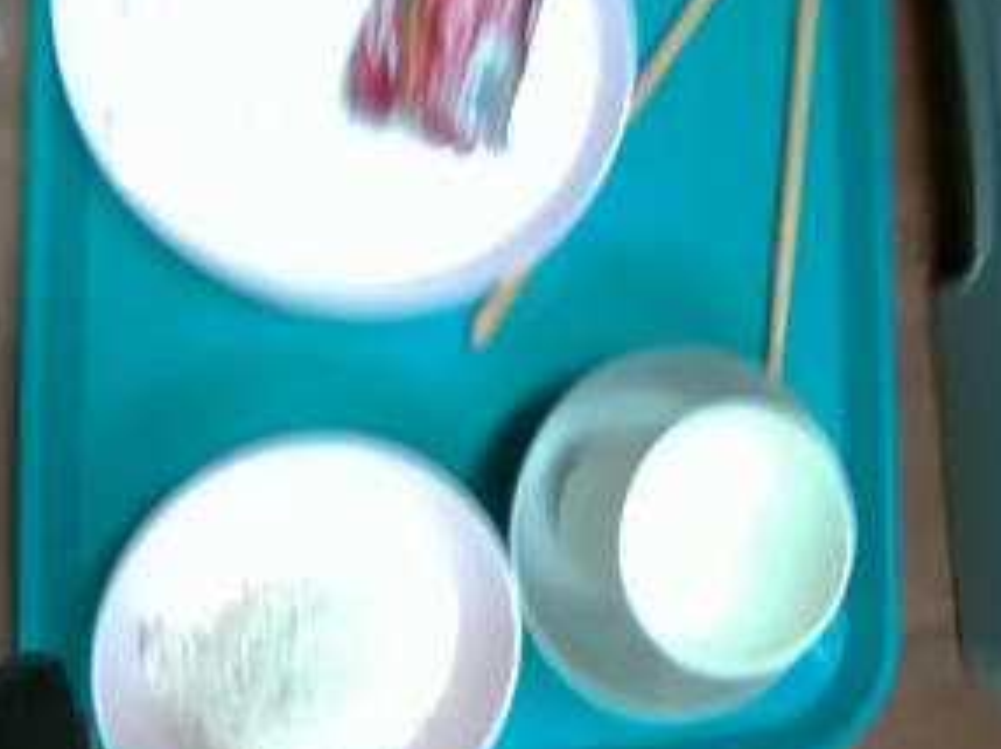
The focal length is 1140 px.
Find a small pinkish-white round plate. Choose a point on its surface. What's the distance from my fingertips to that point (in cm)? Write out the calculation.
Where the fingertips would meet: at (618, 718), depth ≈ 9.5 cm
Small pinkish-white round plate: at (313, 498), depth ≈ 35.6 cm
Ahead = object depth - fingertip depth = 35.6 - 9.5 = 26.1 cm
Right of the fingertips ≈ -9.8 cm
Down from the fingertips ≈ 2.4 cm
Distance = √(ahead² + right² + down²) = √(26.1² + (-9.8)² + 2.4²) = 28.0 cm
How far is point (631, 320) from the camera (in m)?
0.418
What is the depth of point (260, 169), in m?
0.368
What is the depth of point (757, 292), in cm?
43.8
